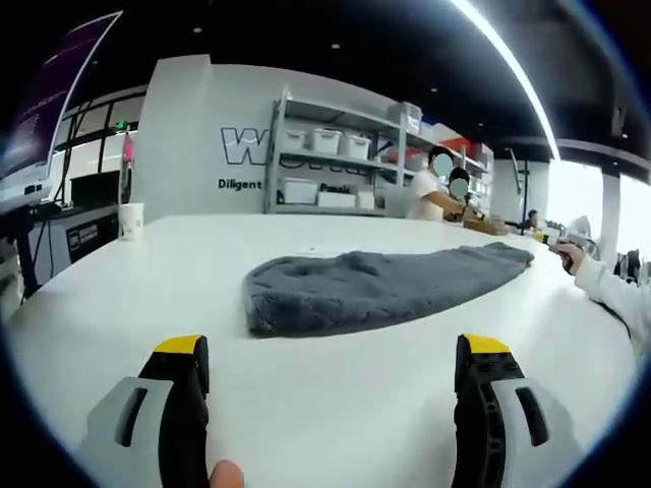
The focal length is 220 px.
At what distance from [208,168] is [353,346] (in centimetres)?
264.3

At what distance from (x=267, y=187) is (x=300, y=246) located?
7.394ft

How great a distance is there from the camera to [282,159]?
2490mm

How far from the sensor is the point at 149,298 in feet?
0.541

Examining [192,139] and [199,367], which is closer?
[199,367]

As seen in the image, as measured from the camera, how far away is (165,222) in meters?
0.618

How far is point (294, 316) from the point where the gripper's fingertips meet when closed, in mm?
41

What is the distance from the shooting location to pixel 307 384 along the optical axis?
0.110 meters

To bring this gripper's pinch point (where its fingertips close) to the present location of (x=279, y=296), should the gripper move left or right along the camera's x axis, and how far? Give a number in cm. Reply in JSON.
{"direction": "left", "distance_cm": 3.7}

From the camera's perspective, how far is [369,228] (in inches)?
30.49

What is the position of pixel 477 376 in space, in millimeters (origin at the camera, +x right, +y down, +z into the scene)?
(66, 60, 65)

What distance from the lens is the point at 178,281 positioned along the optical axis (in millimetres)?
217

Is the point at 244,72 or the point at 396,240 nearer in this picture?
the point at 396,240

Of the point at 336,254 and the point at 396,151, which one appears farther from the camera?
the point at 396,151

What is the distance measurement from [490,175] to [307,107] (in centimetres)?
460.4

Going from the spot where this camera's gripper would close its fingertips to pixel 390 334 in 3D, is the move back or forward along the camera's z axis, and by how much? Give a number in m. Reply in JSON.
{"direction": "forward", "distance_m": 0.042}

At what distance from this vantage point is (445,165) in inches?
62.01

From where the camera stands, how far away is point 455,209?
143.7 cm

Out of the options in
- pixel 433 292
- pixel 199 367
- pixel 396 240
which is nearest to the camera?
pixel 199 367

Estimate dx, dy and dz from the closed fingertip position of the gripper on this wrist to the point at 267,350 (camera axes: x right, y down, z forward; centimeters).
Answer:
(-4.3, 2.7, 1.3)

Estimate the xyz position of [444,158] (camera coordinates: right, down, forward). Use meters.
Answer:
(0.971, -0.723, 1.549)

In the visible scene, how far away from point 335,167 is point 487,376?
2959 millimetres

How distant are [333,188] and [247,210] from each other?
1.174m

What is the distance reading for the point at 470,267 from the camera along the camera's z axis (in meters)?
0.308

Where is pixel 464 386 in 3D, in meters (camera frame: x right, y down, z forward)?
(0.062, 0.066, 0.068)

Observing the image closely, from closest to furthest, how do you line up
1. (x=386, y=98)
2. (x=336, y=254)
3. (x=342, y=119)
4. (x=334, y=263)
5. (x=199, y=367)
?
(x=199, y=367) → (x=334, y=263) → (x=336, y=254) → (x=342, y=119) → (x=386, y=98)

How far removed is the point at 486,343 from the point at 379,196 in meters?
2.889
